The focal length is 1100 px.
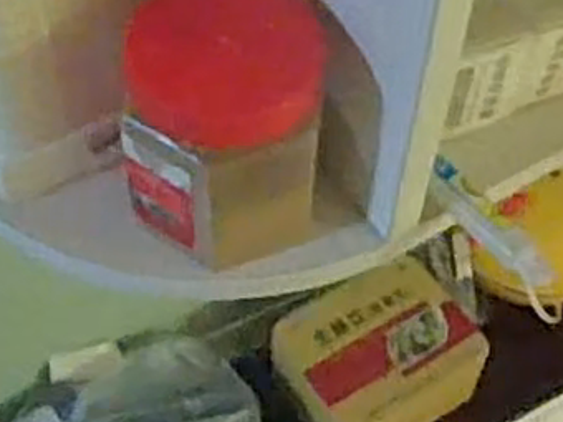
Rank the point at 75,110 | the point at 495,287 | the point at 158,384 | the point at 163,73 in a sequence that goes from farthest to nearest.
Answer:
the point at 495,287 > the point at 158,384 > the point at 75,110 > the point at 163,73

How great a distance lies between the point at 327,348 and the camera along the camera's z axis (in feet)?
2.86

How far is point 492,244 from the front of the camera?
0.45m

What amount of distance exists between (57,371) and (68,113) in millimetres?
442

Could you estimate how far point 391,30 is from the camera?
377 millimetres

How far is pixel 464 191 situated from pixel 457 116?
0.04 m

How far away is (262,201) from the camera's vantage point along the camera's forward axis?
16.74 inches

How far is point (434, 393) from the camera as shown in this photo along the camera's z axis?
885 millimetres

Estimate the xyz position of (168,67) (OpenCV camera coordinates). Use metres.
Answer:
(-0.041, -0.052, 0.397)

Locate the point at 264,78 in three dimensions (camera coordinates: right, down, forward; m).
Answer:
(-0.006, -0.048, 0.402)

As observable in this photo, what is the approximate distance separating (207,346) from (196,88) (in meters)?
0.53

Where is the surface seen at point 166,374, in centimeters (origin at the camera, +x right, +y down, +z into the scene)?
(-9.0, 12.9, 86.1)

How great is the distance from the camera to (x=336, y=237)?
455 mm

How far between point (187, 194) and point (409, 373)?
493 mm

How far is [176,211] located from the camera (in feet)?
1.39

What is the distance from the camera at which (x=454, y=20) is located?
1.171 feet

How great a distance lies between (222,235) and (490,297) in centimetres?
56.0

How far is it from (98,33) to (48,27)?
0.073 ft

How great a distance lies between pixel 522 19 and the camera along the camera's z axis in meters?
0.46

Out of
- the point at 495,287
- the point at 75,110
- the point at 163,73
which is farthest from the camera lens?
the point at 495,287

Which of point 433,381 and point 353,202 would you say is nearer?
point 353,202

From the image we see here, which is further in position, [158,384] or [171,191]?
[158,384]

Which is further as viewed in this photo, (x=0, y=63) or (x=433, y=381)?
(x=433, y=381)
